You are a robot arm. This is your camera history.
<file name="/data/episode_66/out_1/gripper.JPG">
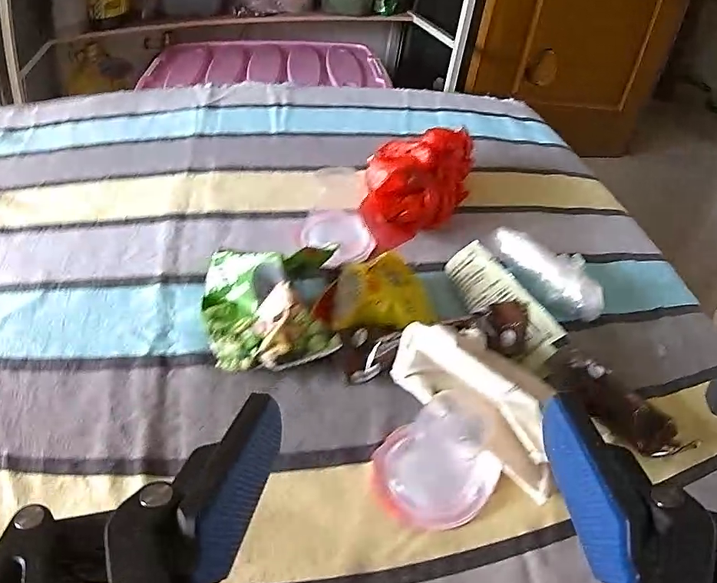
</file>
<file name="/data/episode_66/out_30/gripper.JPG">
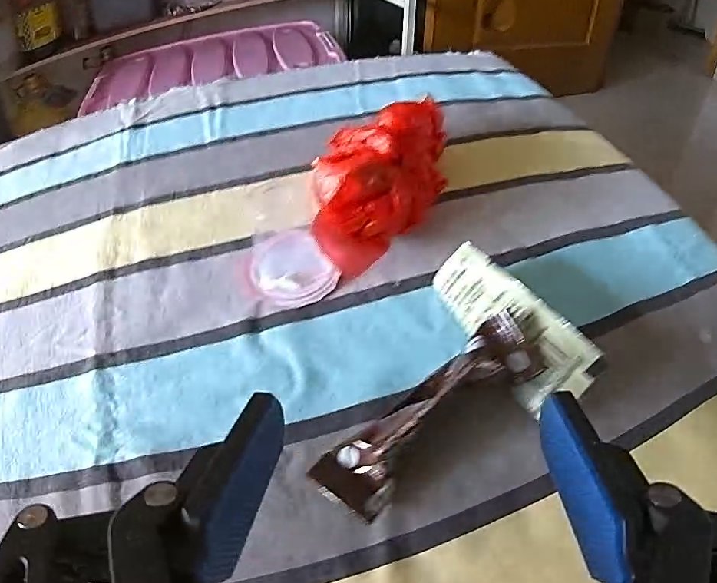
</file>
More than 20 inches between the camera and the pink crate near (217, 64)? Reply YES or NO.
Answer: YES.
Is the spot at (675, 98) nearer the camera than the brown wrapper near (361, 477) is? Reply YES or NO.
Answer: NO.
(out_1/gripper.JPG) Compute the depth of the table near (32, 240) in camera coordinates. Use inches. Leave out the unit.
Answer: 9.5
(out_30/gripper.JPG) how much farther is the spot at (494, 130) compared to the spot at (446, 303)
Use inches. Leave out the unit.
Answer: 3.8
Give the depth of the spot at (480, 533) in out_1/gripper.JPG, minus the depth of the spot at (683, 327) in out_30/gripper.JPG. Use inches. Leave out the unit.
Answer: -1.1
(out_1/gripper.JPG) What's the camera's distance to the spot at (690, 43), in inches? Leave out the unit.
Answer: 85.8
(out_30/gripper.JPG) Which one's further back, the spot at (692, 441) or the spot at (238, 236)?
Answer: spot at (238, 236)
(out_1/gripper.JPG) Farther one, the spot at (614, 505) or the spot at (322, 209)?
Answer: spot at (322, 209)
